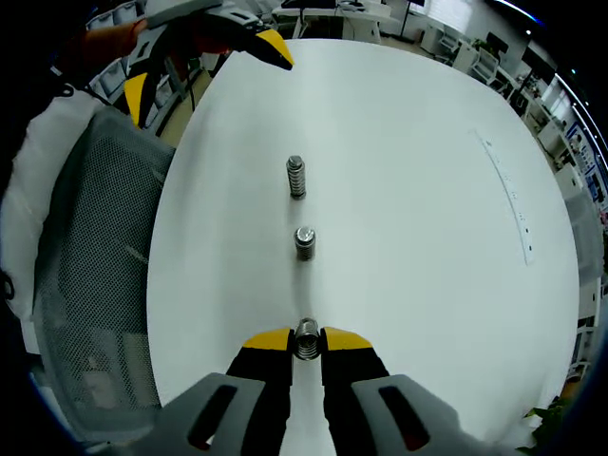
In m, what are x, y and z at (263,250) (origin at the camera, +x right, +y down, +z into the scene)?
(-0.044, 0.015, 0.195)

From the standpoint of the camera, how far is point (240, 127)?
255mm

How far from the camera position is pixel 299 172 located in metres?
0.168

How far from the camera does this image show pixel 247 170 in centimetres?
22.7

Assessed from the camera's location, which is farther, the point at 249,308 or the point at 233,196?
the point at 233,196

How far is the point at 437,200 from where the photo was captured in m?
0.213

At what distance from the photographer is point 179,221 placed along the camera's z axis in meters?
0.207

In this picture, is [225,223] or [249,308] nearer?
[249,308]

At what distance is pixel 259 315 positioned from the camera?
0.574 feet

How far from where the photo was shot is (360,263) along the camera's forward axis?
19.0cm

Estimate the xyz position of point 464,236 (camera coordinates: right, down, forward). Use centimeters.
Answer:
(19.8, 0.1, 19.8)

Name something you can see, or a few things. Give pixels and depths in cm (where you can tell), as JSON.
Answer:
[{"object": "mesh chair", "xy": [96, 286]}, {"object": "spring", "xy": [306, 338], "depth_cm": 10.5}]

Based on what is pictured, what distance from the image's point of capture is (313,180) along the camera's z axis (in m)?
0.221

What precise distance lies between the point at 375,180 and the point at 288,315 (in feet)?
0.583

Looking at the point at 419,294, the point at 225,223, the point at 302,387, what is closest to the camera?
the point at 302,387

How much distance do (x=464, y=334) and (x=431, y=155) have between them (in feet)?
0.814

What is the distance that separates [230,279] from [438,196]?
265 mm

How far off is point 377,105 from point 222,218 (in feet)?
0.979
